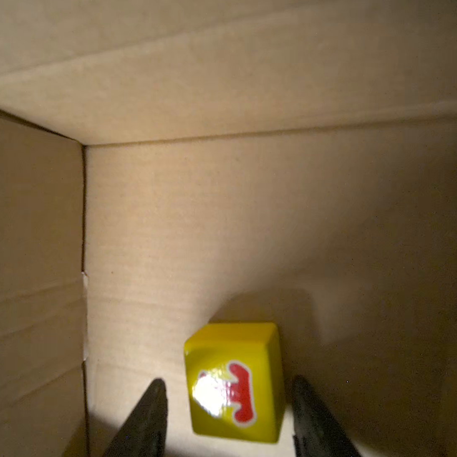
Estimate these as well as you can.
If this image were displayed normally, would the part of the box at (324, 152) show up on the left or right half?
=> right
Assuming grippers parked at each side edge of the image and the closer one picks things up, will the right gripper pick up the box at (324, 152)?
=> yes
